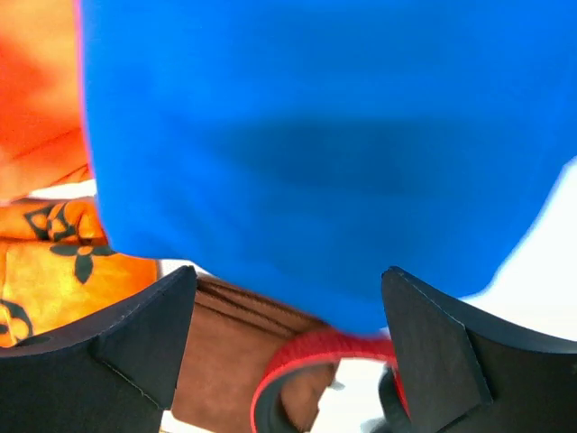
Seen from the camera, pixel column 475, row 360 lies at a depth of 3 in.
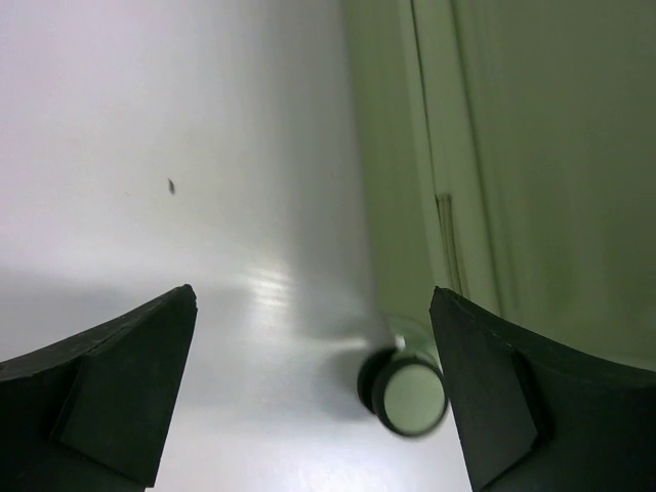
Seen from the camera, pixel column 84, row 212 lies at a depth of 10 in.
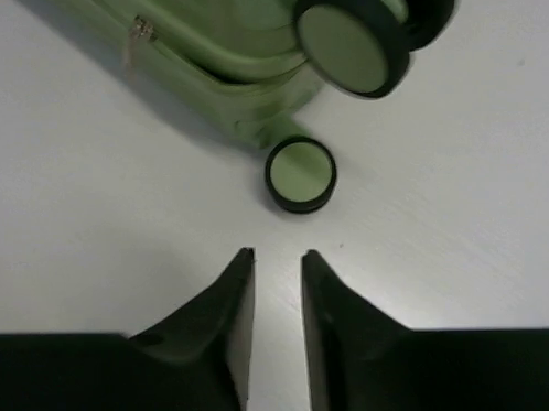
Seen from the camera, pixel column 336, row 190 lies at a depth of 14 in.
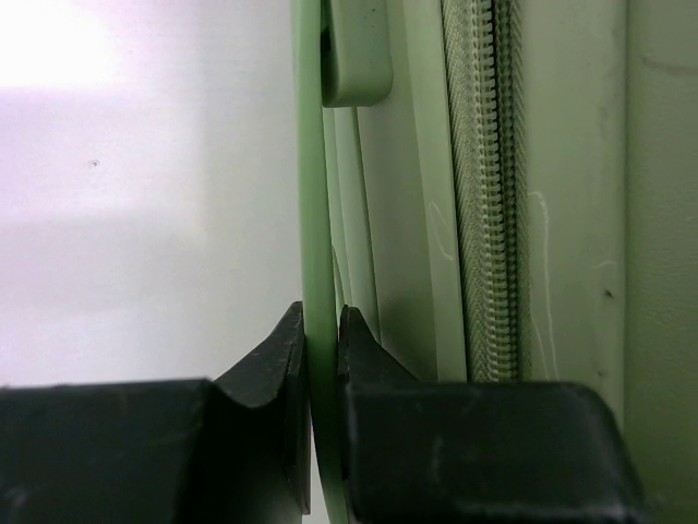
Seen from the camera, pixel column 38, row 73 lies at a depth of 7 in.
